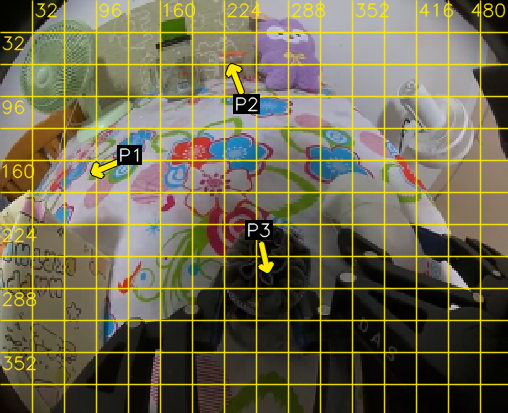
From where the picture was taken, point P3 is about 0.07m away.
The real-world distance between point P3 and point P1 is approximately 0.29m.
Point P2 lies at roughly 0.32m from the camera.
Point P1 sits 0.21m from the camera.
